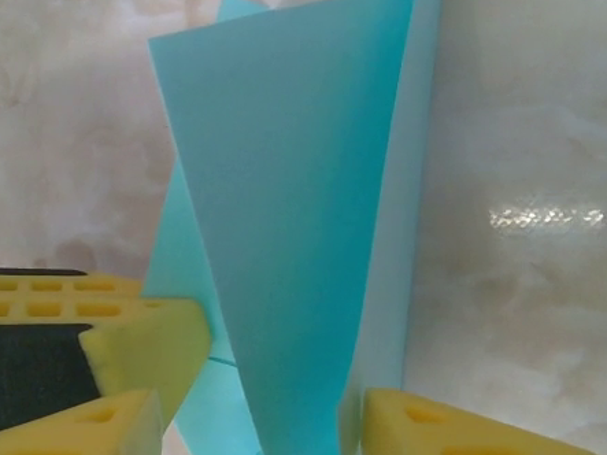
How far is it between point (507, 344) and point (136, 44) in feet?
0.463

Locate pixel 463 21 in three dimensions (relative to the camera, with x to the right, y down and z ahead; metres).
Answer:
(0.036, -0.046, 0.122)

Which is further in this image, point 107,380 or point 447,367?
point 447,367

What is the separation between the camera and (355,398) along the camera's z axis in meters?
0.094

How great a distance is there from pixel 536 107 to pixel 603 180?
2.0 cm

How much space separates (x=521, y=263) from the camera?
12.0 cm

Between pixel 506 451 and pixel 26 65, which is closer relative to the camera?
pixel 506 451

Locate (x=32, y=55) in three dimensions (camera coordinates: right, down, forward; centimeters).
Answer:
(-10.6, -6.8, 20.1)

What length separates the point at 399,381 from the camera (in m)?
0.131

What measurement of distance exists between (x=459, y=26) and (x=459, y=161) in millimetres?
30

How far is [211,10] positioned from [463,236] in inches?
3.82

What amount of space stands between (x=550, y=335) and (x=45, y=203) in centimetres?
17.6

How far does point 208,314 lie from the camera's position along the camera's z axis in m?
0.131

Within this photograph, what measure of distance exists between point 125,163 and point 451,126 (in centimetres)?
10.8

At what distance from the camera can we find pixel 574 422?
0.117 meters

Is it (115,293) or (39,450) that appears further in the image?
(115,293)

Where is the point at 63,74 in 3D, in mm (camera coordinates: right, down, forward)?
(-89, -57, 192)

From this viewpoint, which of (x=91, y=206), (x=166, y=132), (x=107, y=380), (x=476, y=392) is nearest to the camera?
(x=107, y=380)

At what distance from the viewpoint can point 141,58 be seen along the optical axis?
17.1cm

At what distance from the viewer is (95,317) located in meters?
0.118

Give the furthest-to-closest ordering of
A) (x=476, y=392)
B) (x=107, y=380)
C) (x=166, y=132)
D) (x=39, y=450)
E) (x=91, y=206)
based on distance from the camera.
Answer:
(x=91, y=206), (x=166, y=132), (x=476, y=392), (x=107, y=380), (x=39, y=450)

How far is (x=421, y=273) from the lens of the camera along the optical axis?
13.1cm

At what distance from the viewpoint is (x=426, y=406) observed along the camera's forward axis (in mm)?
84
